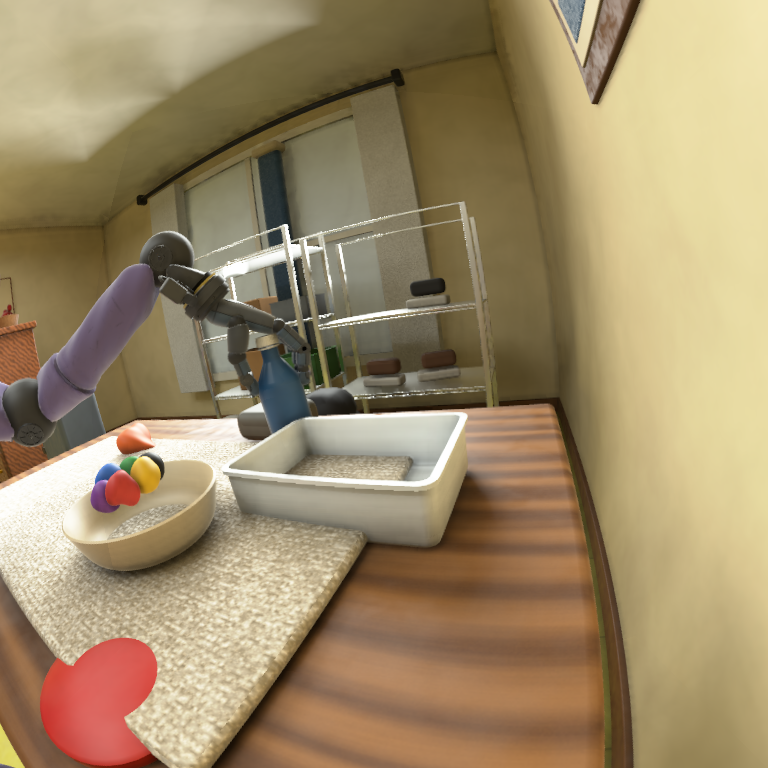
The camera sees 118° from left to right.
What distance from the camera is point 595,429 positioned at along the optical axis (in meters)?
1.19

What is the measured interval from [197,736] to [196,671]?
1.78 inches

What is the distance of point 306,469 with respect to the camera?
40.8 centimetres

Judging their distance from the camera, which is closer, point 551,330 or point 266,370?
point 266,370

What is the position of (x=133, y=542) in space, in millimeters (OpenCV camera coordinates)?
(-190, 120, 220)

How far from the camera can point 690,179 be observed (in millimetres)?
307

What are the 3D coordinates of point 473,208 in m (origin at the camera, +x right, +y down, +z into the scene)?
(0.605, -1.186, 2.277)

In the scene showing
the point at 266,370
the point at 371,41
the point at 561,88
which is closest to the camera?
the point at 266,370

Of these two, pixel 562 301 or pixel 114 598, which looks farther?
pixel 562 301

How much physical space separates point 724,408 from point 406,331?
2.22m

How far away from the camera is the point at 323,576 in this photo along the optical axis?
22.7cm

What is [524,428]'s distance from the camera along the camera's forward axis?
0.45 m

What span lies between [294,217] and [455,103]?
1.51m

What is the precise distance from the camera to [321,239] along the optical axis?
217.7 cm

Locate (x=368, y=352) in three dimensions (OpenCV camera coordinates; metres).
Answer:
(-0.117, -0.237, 2.794)

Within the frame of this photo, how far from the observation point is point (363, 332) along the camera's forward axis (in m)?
2.76

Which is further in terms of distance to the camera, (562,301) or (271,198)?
(271,198)

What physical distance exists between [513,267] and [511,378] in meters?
0.77

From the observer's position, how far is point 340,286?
272.6 cm

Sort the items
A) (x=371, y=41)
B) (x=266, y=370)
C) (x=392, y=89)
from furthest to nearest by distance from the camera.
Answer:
(x=392, y=89) → (x=371, y=41) → (x=266, y=370)

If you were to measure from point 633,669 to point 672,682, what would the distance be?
24.2 centimetres

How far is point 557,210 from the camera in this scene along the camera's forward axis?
1428 mm

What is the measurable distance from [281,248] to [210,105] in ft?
5.17
